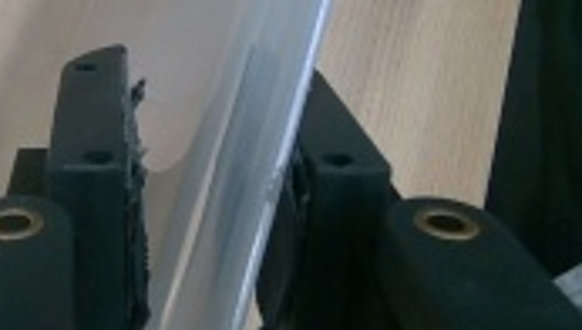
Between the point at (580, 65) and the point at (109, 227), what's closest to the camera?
the point at (109, 227)
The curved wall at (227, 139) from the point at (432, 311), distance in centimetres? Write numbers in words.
three centimetres
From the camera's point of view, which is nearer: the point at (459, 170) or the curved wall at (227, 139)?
the curved wall at (227, 139)
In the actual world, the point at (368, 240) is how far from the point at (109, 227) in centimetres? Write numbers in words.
three centimetres
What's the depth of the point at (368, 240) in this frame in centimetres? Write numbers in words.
eight centimetres
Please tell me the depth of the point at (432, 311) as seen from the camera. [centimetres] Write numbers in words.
seven centimetres
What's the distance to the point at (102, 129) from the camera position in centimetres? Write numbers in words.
eight centimetres
